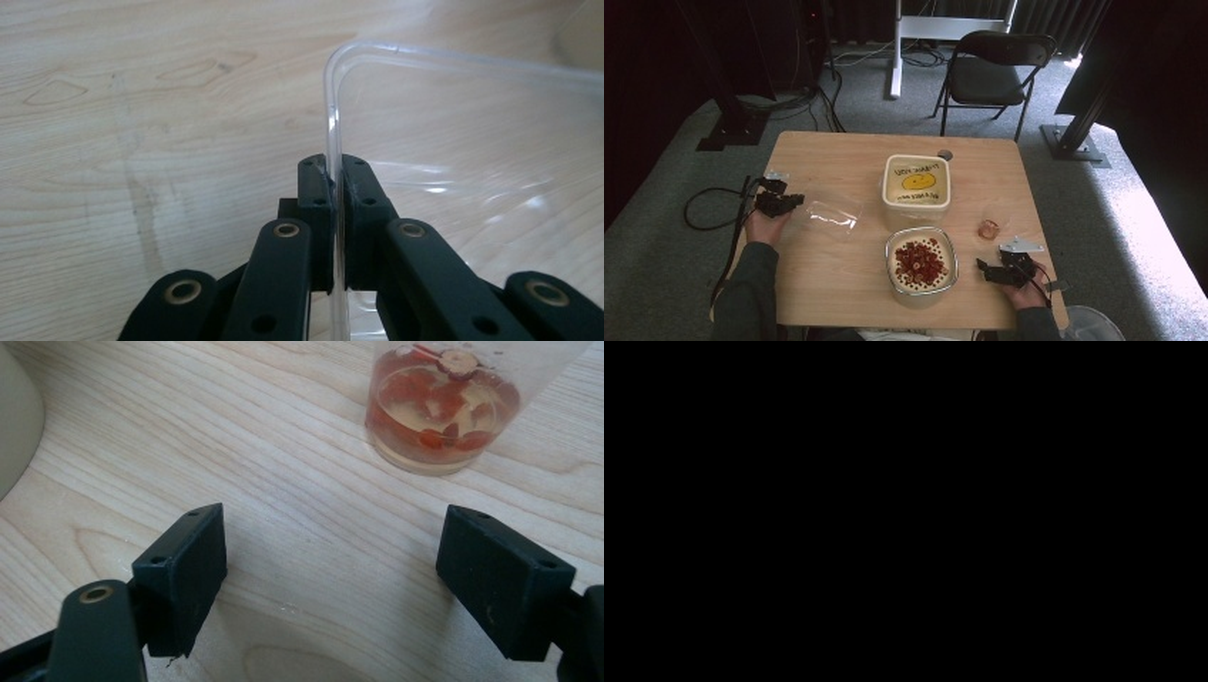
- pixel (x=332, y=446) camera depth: 13.1 centimeters
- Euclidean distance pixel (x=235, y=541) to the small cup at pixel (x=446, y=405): 8.2 centimeters
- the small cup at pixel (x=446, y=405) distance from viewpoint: 9.1 centimeters
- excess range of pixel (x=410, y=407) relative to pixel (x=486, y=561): 2.6 centimeters
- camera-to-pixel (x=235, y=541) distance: 11.3 centimeters
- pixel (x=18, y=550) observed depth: 11.3 centimeters
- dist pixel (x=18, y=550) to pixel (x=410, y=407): 14.8 centimeters
